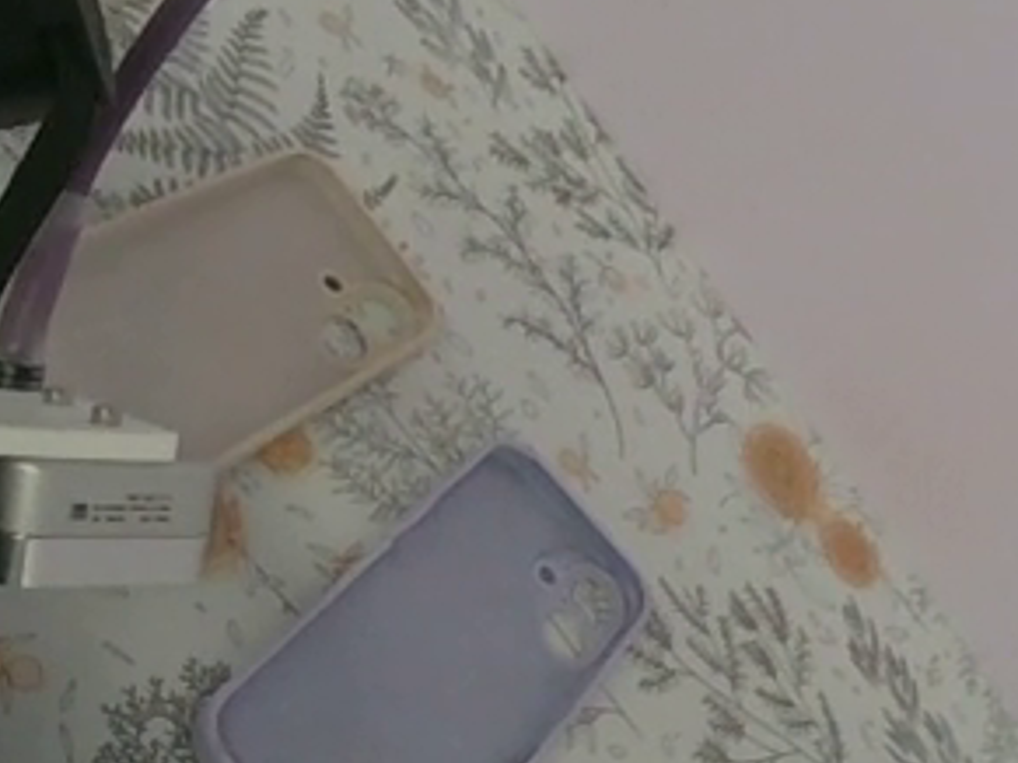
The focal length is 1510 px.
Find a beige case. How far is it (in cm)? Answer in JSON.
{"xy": [246, 299], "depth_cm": 44.7}
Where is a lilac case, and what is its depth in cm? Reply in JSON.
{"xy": [372, 743], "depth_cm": 40.3}
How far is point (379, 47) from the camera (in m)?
0.537
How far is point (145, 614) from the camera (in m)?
0.381
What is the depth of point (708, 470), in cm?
54.3
